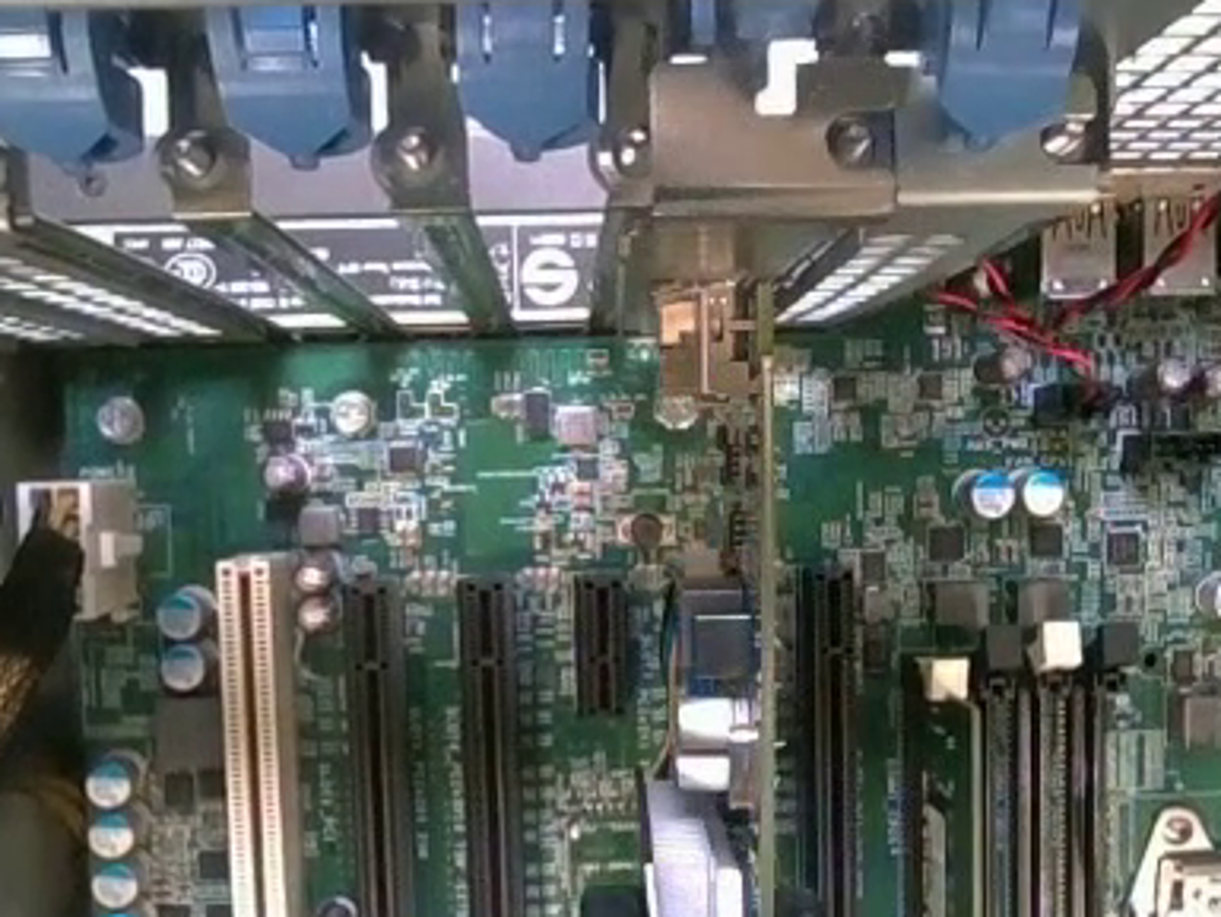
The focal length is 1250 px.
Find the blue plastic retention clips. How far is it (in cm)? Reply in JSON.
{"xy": [277, 74], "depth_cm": 10.2}
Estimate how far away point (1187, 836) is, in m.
0.233
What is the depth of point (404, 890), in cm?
22.8
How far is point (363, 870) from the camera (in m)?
0.227
